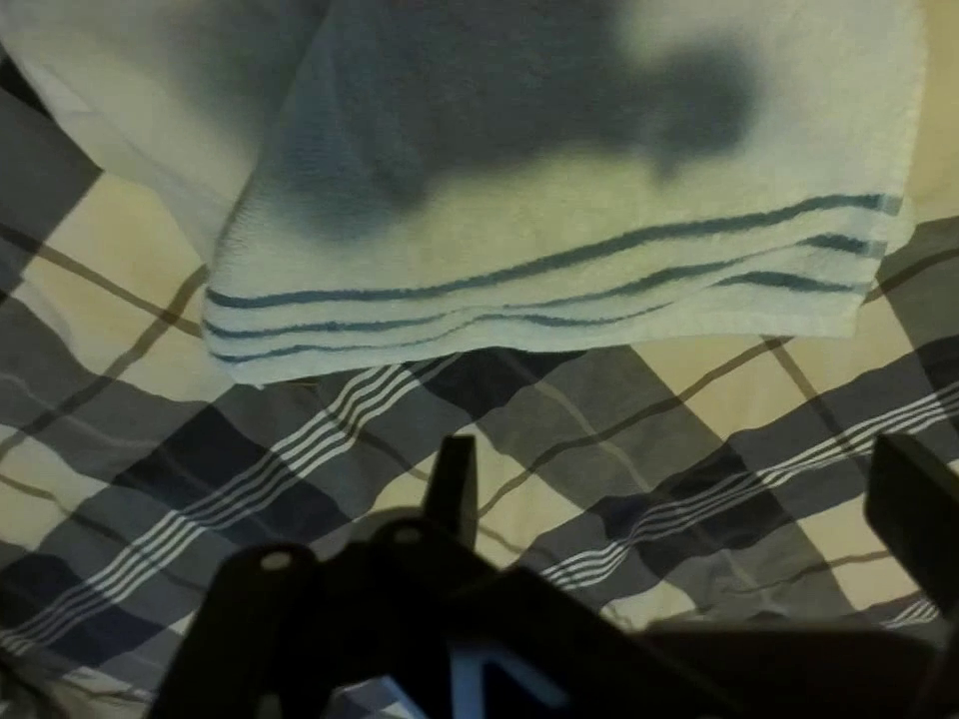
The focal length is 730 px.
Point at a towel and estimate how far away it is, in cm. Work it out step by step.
Position in the image: (563, 173)
Endpoints: (243, 191), (902, 191)
Span in pixels = 902 − 243 = 659 px
True span ≈ 27.7 cm
Depth = focal length × true span / span in pixels = 730 × 27.7 / 659 = 30.7 cm
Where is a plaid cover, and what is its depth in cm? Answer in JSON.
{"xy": [98, 467], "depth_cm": 60.7}
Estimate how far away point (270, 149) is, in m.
0.29
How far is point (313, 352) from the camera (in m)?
0.40
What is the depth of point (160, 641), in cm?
82.4
